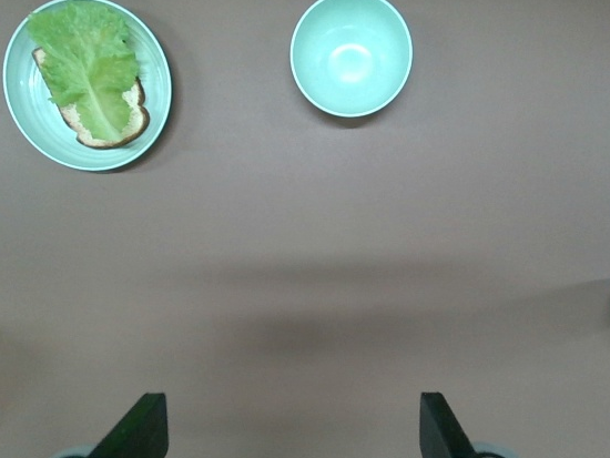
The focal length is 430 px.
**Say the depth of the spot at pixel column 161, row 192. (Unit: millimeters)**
557 mm, roughly.

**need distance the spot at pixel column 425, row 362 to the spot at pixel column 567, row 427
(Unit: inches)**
Roughly 9 in in a straight line.

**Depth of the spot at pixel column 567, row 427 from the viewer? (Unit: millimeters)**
I'd estimate 572 mm.

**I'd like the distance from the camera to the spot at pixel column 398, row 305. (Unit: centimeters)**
Its depth is about 56 cm.

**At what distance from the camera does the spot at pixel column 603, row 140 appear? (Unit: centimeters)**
I'd say 52 cm.

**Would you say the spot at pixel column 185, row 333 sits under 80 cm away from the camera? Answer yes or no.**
Yes.

